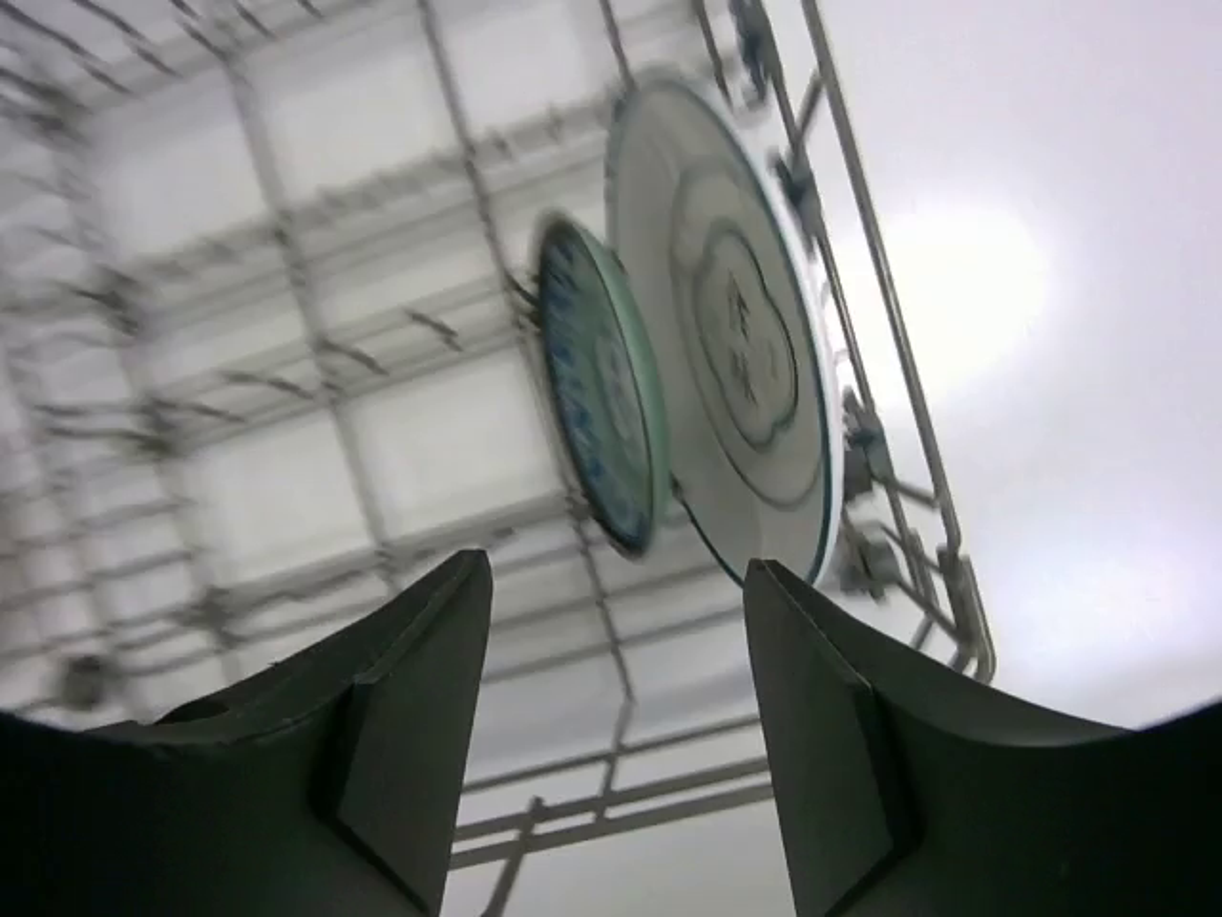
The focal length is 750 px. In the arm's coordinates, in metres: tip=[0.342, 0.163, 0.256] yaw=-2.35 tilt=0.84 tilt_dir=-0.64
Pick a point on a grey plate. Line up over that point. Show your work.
Grey plate: at (736, 335)
Where the gripper would land: (684, 502)
Gap right in the picture ≈ 0.024 m
Gap up in the picture ≈ 0.069 m
Picture right, in the arm's axes = (cos(yaw), sin(yaw)) = (cos(-2.35), sin(-2.35)) = (-0.703, -0.711)
Picture up, in the arm's axes = (-sin(yaw), cos(yaw)) = (0.711, -0.703)
Move = gap right × picture right + gap up × picture up = 0.024 × (-0.703, -0.711) + 0.069 × (0.711, -0.703) = (0.032, -0.066) m
Goal = tip + move = (0.342, 0.163) + (0.032, -0.066) = (0.374, 0.097) m
Length of the move = √(0.032² + (-0.066)²) = 0.073 m
Lined up to begin with (within 0.02 m)? 0.073 ≥ 0.02, so no
